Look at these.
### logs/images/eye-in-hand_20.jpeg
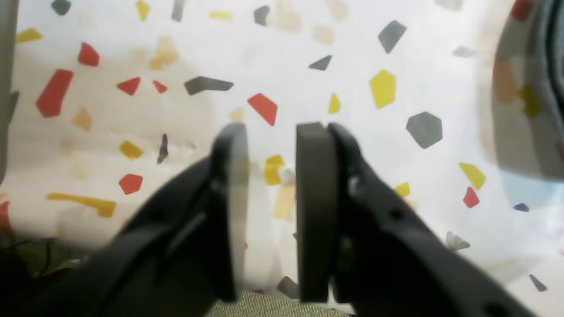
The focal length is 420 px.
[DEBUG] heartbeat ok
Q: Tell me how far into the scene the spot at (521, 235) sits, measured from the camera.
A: 0.165 meters
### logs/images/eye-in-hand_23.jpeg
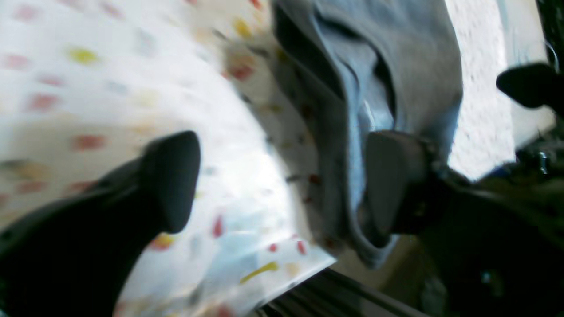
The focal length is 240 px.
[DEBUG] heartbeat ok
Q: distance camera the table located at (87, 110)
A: 0.125 meters
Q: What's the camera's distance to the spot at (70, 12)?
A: 0.123 meters
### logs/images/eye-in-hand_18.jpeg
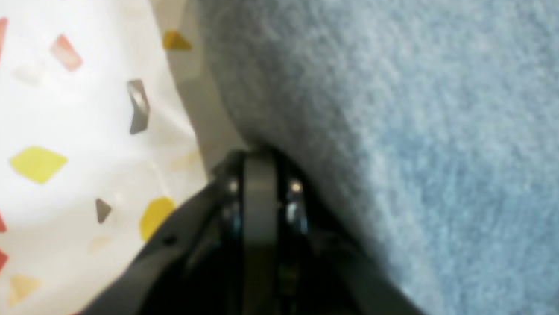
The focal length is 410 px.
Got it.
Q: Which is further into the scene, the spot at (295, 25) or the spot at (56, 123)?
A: the spot at (56, 123)
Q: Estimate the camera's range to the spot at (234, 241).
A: 0.094 meters
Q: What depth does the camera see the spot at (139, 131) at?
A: 0.128 meters
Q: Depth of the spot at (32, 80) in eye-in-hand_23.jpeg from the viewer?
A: 0.113 meters
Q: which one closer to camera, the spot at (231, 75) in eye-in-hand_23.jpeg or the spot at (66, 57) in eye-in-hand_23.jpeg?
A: the spot at (66, 57) in eye-in-hand_23.jpeg
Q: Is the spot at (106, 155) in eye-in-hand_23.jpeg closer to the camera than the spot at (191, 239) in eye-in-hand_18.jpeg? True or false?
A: false
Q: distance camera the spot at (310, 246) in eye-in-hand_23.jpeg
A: 0.196 meters
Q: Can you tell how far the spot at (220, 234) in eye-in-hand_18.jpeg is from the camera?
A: 0.092 meters
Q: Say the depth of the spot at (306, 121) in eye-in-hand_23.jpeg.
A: 0.206 meters
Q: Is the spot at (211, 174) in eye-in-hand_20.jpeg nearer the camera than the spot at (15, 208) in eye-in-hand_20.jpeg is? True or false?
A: true
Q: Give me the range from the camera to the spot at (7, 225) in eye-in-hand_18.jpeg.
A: 0.114 meters
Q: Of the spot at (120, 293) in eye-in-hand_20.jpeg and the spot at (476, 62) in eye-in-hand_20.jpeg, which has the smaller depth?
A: the spot at (120, 293) in eye-in-hand_20.jpeg
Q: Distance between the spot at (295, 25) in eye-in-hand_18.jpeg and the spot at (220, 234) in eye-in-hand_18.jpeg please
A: 0.052 meters
